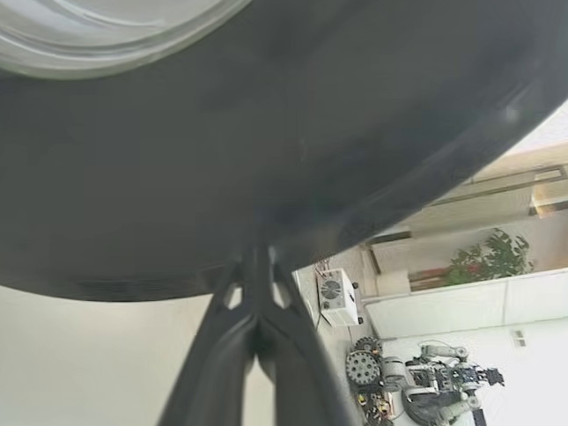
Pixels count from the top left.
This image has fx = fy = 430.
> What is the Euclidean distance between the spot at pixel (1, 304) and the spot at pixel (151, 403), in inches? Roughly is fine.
15 inches
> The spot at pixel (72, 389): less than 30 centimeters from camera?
No
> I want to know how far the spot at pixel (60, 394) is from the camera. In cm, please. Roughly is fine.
62 centimeters
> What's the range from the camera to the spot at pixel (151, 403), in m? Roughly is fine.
0.81 meters
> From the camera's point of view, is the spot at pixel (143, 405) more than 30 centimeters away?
Yes
